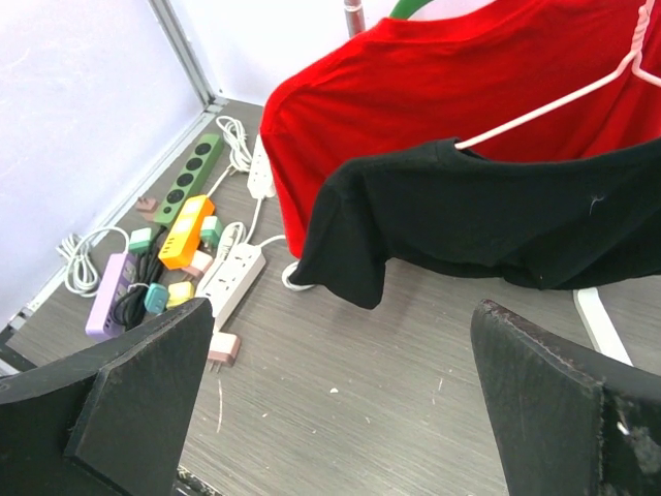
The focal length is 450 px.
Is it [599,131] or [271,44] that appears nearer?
[599,131]

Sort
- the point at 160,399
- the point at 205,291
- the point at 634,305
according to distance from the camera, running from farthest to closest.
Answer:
the point at 205,291
the point at 634,305
the point at 160,399

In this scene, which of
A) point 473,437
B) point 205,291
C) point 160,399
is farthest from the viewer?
point 205,291

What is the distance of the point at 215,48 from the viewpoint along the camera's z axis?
1.02m

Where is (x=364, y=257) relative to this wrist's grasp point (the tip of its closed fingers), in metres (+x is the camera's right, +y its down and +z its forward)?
(0.034, -0.009, 0.336)

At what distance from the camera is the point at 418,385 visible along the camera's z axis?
0.63 metres

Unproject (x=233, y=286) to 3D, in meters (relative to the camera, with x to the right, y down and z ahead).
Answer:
(-0.157, 0.063, 0.735)

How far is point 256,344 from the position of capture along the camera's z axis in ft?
2.36

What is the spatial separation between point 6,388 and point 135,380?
26 millimetres

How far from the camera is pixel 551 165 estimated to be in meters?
0.32

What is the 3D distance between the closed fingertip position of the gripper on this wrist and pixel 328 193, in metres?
0.26

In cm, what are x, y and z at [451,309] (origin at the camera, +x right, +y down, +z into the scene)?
(18.8, 9.5, 68.3)

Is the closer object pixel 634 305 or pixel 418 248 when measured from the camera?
pixel 418 248

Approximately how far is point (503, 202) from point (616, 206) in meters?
0.10

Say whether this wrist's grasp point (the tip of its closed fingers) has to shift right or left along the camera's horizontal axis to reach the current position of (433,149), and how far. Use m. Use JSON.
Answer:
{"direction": "right", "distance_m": 0.076}

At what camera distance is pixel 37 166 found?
86.2 cm

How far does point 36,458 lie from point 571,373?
0.09m

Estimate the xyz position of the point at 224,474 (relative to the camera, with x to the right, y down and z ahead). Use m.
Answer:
(-0.146, 0.314, 0.618)

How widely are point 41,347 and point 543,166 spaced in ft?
2.80

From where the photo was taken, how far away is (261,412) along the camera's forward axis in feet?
2.15

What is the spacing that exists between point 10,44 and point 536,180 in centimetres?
86.1

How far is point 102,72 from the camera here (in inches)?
35.99

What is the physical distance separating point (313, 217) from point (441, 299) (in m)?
0.34

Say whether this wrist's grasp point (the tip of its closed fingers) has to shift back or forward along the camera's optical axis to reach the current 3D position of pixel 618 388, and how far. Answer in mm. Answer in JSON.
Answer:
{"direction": "back", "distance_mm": 79}

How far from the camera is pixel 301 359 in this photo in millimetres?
689

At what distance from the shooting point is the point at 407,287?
2.362ft
